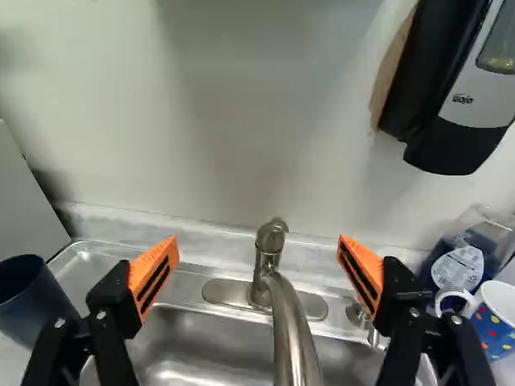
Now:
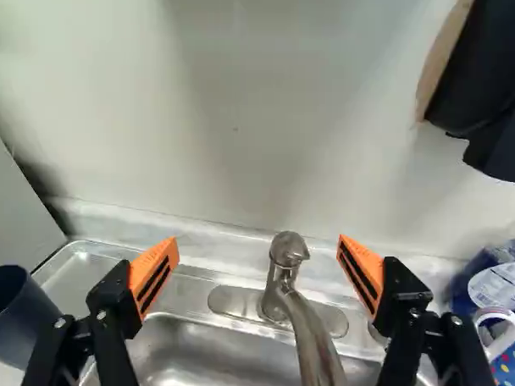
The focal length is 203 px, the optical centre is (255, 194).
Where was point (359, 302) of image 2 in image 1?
[339, 291]
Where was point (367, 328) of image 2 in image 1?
[345, 311]
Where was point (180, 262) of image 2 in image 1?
[179, 261]
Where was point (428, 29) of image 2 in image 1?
[373, 57]
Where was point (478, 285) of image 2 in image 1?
[438, 270]
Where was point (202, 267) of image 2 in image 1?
[197, 264]
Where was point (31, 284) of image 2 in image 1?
[46, 272]
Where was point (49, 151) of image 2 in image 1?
[59, 158]
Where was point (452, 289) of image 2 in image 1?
[420, 277]
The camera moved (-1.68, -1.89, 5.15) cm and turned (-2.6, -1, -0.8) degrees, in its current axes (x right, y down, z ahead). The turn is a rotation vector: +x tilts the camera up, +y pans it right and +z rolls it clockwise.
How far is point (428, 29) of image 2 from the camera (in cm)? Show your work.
Match in image 1: (373, 57)
Lens distortion: too large to triangulate
Depth: about 20.7 cm
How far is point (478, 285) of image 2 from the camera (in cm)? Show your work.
Match in image 1: (438, 270)
Lens distortion: too large to triangulate
Depth: about 31.2 cm
